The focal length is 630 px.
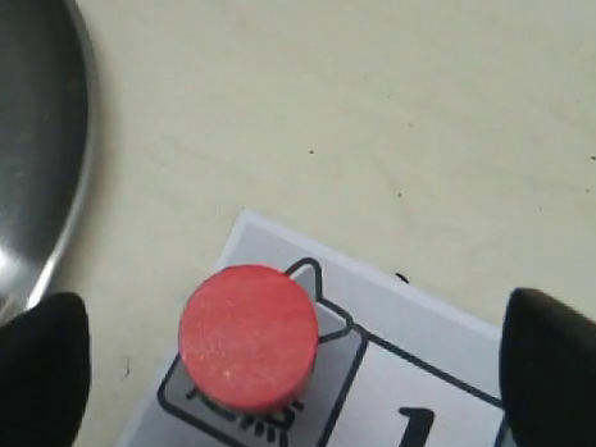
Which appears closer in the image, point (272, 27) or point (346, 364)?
point (346, 364)

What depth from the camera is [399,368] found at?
20.4cm

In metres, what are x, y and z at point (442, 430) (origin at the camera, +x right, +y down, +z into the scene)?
(0.044, 0.063, 0.198)

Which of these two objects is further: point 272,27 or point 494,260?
point 272,27

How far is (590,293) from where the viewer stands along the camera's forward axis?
213 mm

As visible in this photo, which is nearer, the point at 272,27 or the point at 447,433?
the point at 447,433

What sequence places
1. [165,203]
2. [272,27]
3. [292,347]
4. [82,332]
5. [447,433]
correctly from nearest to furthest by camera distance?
[82,332]
[292,347]
[447,433]
[165,203]
[272,27]

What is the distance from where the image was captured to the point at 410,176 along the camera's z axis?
22.6 cm

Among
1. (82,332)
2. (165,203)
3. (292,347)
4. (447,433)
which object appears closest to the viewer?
(82,332)

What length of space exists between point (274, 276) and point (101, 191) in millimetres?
95

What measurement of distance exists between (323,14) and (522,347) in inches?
6.85

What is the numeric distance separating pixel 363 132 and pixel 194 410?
0.112 metres

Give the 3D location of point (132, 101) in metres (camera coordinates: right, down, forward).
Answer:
(-0.063, -0.046, 0.236)

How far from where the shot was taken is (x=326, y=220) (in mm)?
221

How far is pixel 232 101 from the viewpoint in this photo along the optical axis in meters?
0.236

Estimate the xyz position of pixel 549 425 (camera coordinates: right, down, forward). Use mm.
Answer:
(40, 32, 105)

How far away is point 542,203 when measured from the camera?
0.733 feet

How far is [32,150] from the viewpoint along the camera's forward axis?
0.222 meters

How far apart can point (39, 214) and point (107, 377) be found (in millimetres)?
59

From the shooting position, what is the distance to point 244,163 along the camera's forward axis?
0.746ft

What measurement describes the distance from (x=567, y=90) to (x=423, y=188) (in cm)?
6.9

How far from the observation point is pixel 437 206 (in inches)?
8.76

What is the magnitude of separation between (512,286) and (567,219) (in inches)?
1.25
